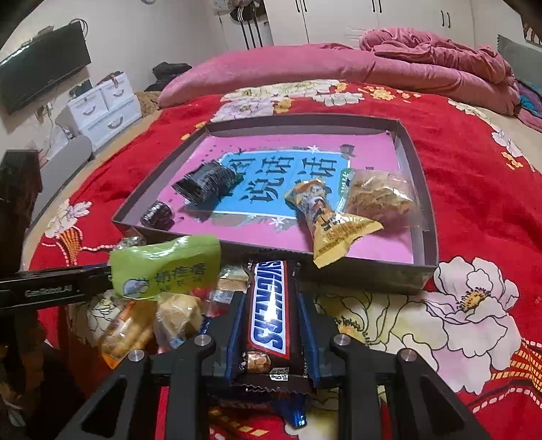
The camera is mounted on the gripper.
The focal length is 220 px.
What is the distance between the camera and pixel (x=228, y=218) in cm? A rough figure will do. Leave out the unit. 21
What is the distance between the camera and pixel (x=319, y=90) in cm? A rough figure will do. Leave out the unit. 43
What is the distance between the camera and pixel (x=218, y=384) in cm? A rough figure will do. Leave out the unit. 6
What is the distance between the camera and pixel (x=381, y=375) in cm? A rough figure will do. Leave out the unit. 6
